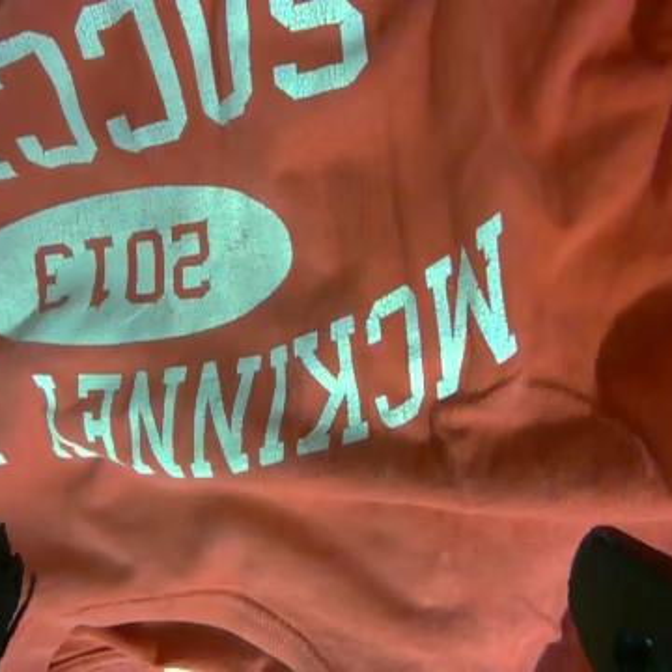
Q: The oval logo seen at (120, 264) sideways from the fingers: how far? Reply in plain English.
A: Measured sideways from the fingers, the position of the oval logo seen at (120, 264) is 7 centimetres left.
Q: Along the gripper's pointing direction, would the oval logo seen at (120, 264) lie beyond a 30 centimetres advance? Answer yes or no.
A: No
